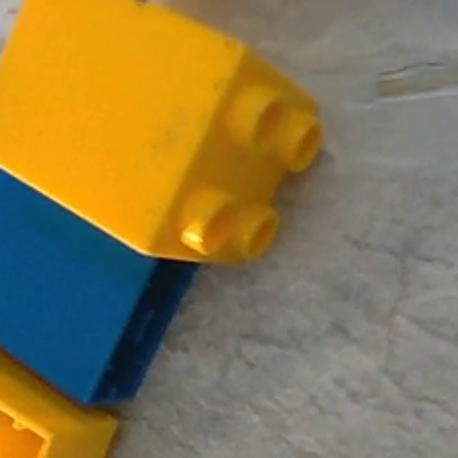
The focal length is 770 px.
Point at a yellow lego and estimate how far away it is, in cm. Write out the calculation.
Location: (128, 111)
Edges: (0, 62), (279, 186)
Apparent size = √((279 - 0)² + (186 - 62)²) = 305 px
Actual size ≈ 4.7 cm
Distance from the camera = focal length × actual size / apparent size = 770 × 4.7 / 305 = 11.9 cm
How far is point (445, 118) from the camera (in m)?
0.12
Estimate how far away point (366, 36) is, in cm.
12.7
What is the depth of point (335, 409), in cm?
12.9
